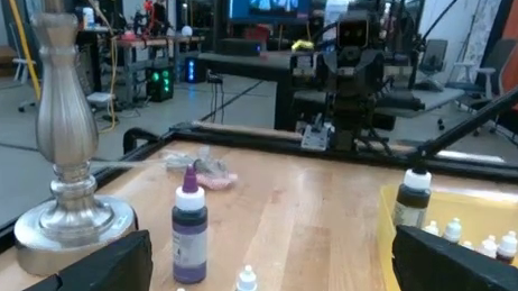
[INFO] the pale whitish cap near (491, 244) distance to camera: 394 mm
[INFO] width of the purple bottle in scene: 31 mm
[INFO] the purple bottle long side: 116 mm
